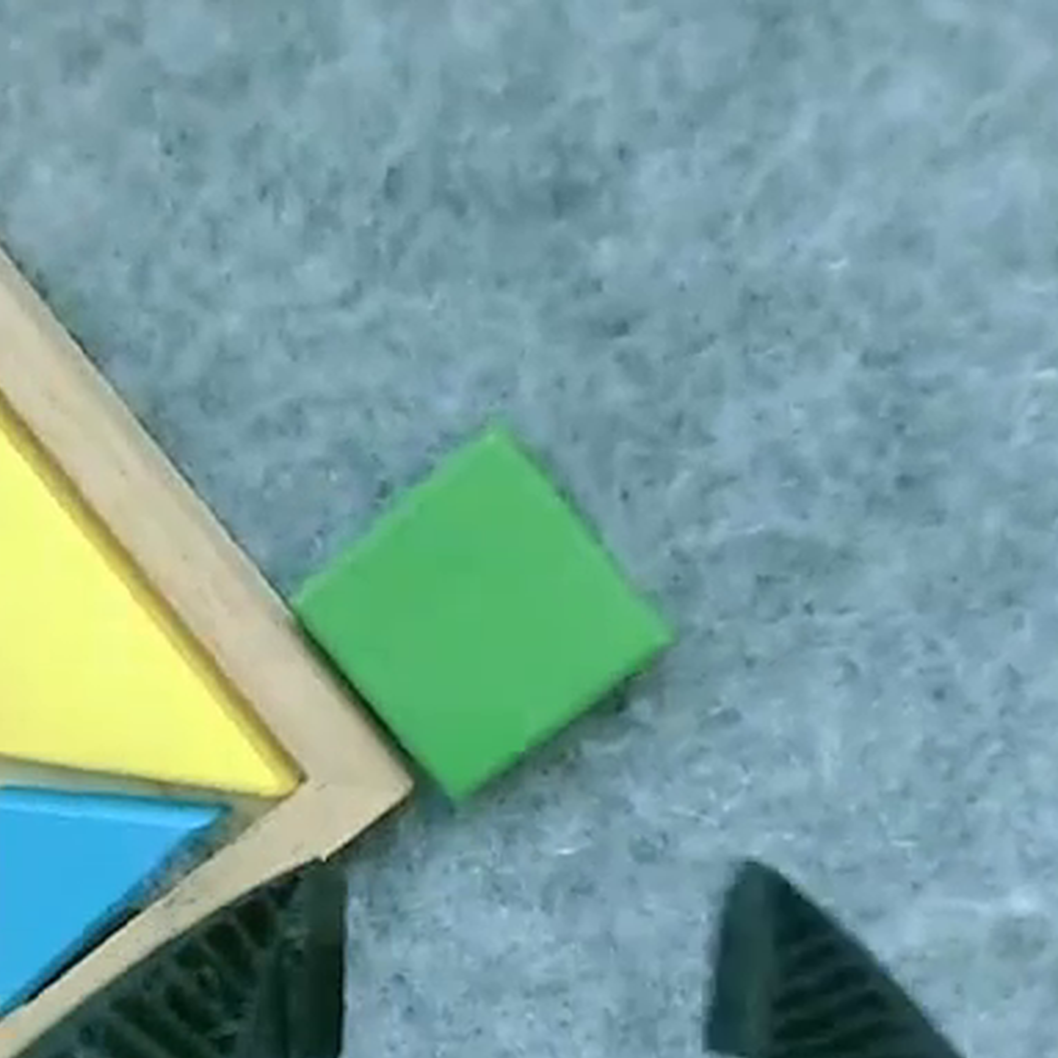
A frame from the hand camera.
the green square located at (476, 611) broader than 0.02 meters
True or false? True
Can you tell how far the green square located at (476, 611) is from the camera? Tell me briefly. 0.158 meters, roughly.
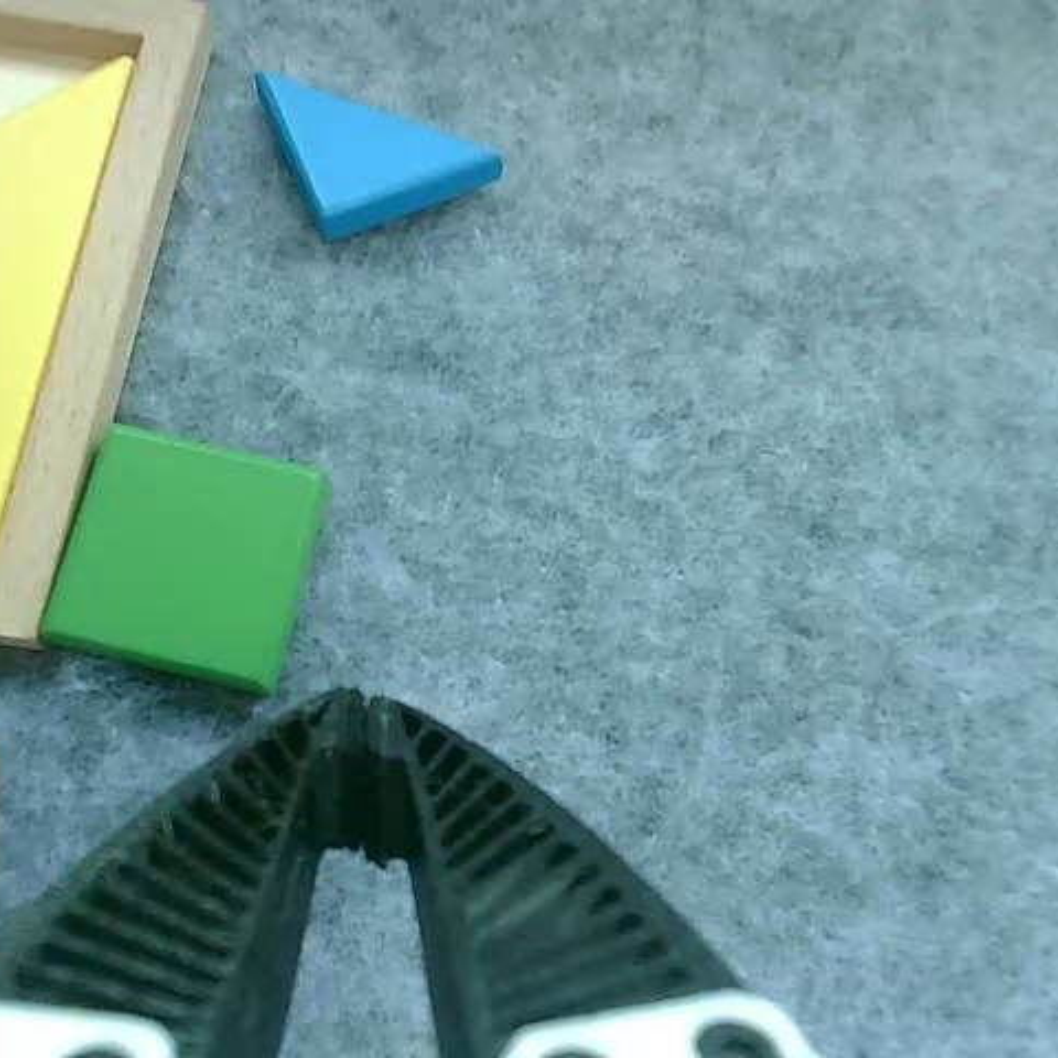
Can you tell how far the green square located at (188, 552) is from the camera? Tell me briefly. 0.151 meters, roughly.
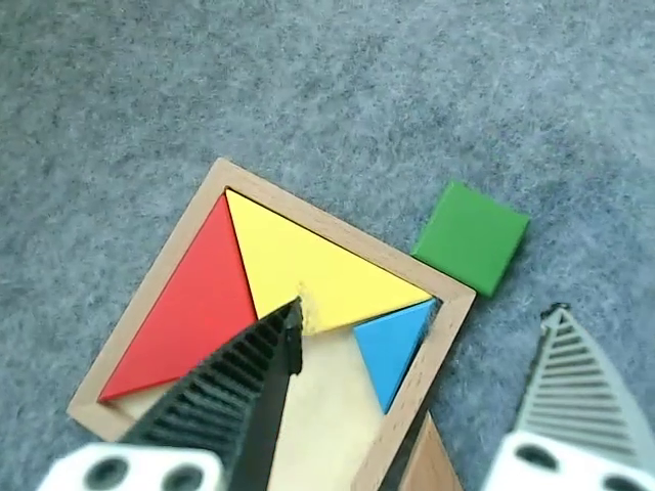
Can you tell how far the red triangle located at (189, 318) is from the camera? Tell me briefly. 0.188 meters, roughly.
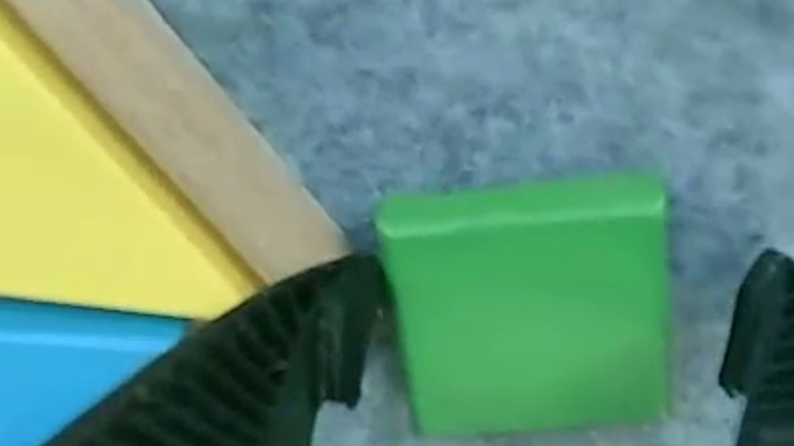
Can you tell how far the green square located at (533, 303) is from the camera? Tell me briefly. 0.116 meters, roughly.
